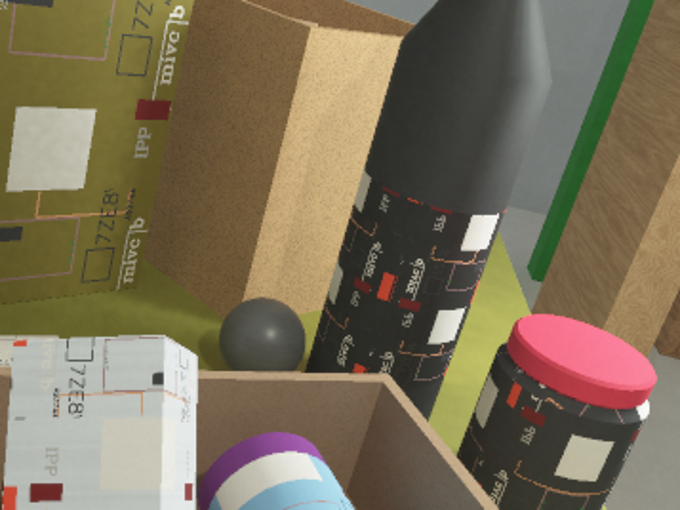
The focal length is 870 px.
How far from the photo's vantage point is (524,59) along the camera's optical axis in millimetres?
475

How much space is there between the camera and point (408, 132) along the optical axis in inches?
19.28

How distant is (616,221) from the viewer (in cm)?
147.0

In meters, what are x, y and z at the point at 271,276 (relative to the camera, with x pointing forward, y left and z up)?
(0.639, 0.051, -0.016)

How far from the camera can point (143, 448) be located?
235 millimetres

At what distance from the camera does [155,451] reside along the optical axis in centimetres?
23.4

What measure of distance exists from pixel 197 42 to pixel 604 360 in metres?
0.357

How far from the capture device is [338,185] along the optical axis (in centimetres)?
64.9

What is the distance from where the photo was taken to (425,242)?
50.1 cm

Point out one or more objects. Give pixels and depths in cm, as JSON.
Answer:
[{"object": "ball", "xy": [261, 337], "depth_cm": 53.8}, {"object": "bottle", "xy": [440, 170], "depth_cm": 48.7}, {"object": "box", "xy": [10, 82], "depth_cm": 51.0}, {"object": "jar", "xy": [557, 425], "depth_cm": 46.3}]

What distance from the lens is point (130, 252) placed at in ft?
2.069

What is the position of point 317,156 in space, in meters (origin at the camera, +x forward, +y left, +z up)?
(0.618, 0.017, 0.069)
